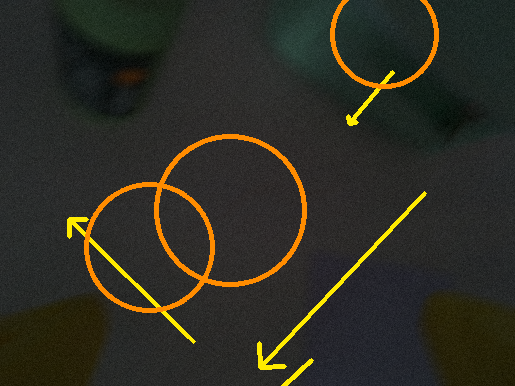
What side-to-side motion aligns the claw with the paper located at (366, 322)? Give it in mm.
91mm to the right
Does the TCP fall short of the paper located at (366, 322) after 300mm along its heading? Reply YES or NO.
NO
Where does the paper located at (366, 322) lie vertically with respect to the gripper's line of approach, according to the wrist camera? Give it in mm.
147mm down
